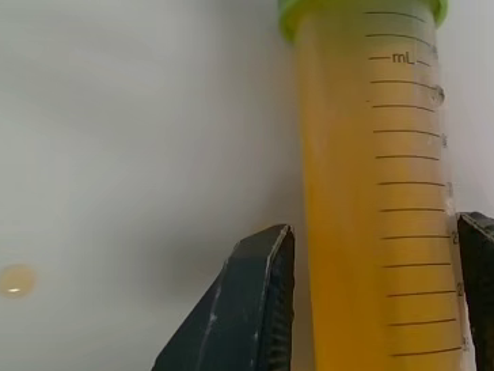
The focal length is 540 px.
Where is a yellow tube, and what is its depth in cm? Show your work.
Pixel: (388, 305)
Opposite edges: (309, 254), (455, 244)
Apparent size = sqrt((455 - 309)**2 + (254 - 244)**2) = 146 px
Physical size ~ 2.6 cm
Depth = focal length * physical size / apparent size = 540 * 2.6 / 146 = 9.6 cm
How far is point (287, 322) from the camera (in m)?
0.087
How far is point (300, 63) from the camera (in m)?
0.106
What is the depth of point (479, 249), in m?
0.088
